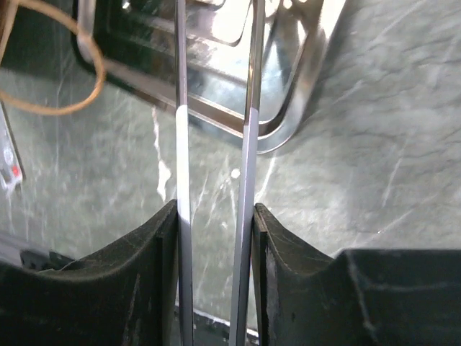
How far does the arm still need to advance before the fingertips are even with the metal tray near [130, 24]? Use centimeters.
20 cm
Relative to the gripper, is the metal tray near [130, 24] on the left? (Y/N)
Y
